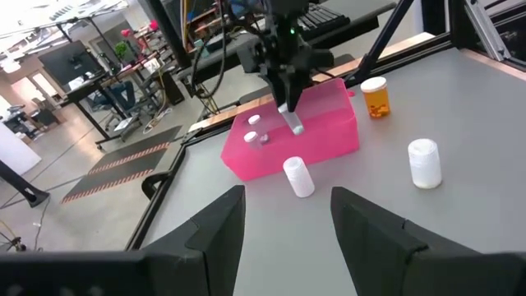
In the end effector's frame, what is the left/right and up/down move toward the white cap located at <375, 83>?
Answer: 187 mm right, 6 mm up
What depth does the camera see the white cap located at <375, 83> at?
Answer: 481 mm
